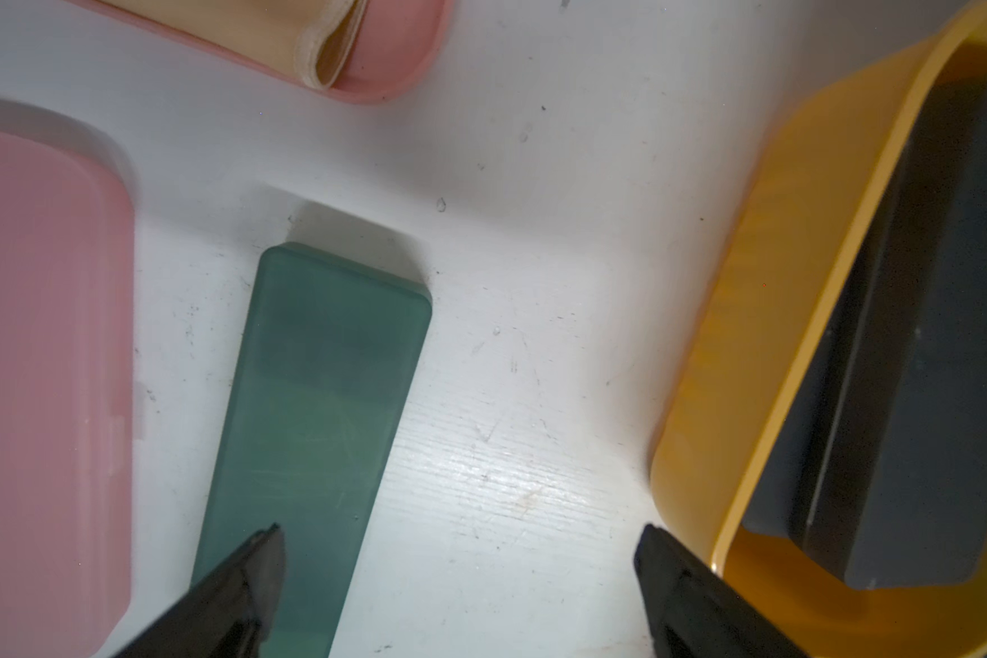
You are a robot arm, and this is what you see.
(1) For alignment with the yellow tub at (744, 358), how should the TCP move sideways and vertically in the tool frame? I need it in centimeters. Round it.
Solution: 12cm right, 1cm up
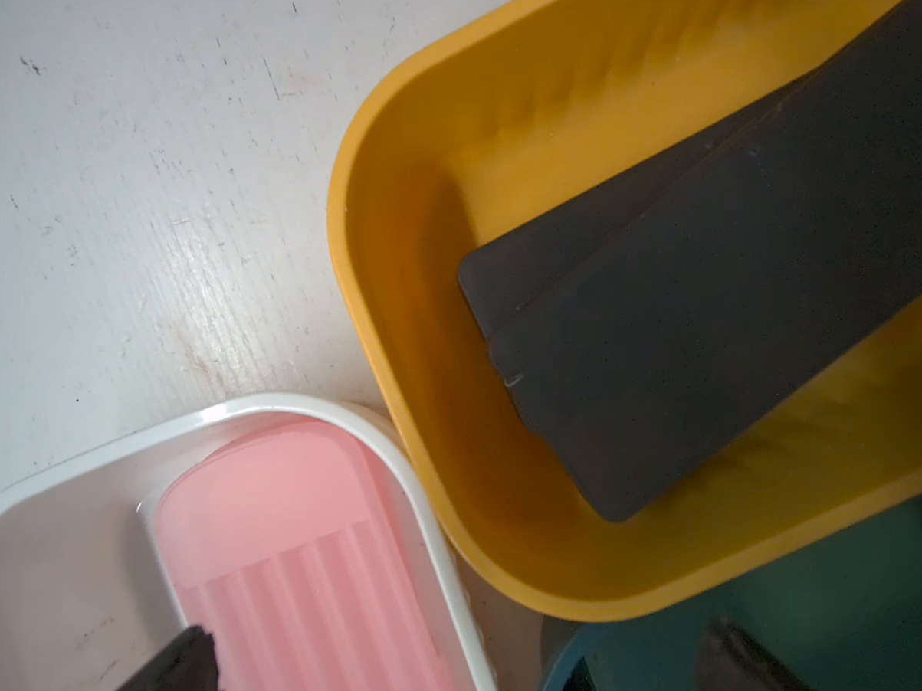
(2) For alignment with the yellow box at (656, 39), how should the TCP move sideways and vertically in the tool frame? I need it in centimeters. Round it.
Solution: 7cm right, 10cm up
